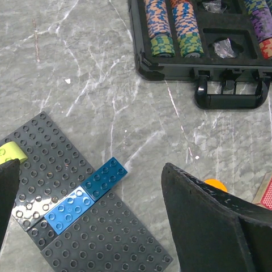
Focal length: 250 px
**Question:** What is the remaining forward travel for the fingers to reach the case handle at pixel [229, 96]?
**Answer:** 24.9 centimeters

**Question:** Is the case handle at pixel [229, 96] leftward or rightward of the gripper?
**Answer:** Right

